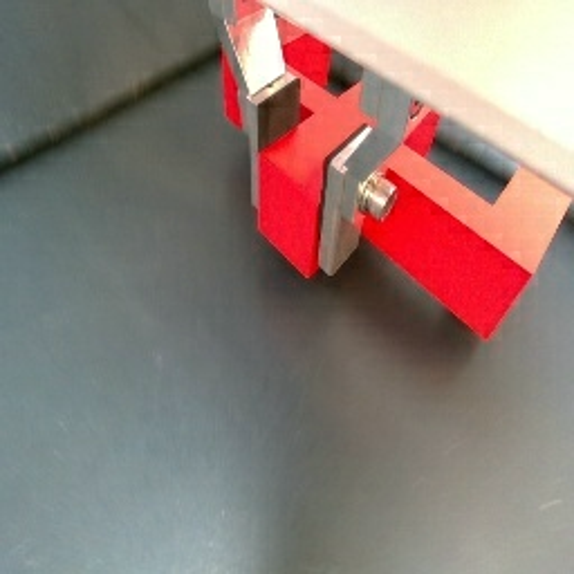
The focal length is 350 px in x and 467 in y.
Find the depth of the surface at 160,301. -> 153 millimetres
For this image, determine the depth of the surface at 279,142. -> 145 millimetres
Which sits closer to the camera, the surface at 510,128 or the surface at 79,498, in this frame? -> the surface at 510,128
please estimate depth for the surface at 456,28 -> 62 millimetres
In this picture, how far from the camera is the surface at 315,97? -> 168 millimetres
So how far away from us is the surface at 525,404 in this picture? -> 137 millimetres
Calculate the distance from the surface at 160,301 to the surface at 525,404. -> 153 millimetres
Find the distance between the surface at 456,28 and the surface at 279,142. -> 90 millimetres
